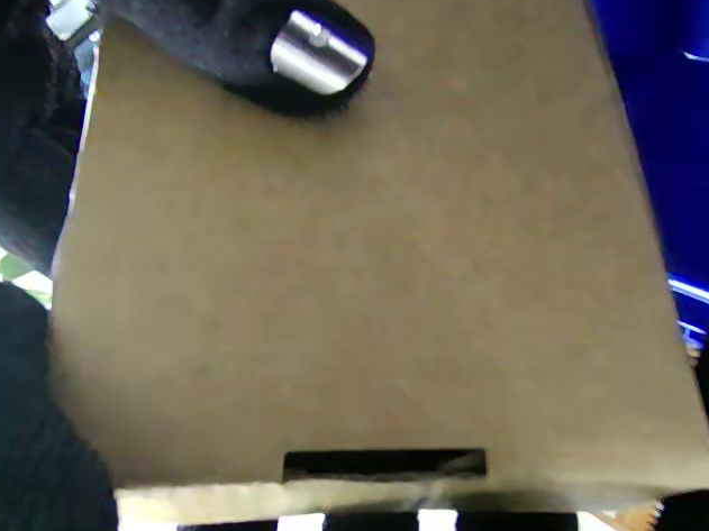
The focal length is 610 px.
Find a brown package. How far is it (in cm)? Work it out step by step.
Pixel: (363, 316)
Edges: (58, 255), (655, 234)
Size in the image = √((655 - 58)² + (255 - 234)²) = 597 px
True size ≈ 9.2 cm
Depth = focal length × true size / size in the image = 610 × 9.2 / 597 = 9.4 cm
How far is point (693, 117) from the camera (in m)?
0.291
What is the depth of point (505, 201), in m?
0.099
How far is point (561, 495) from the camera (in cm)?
8.6
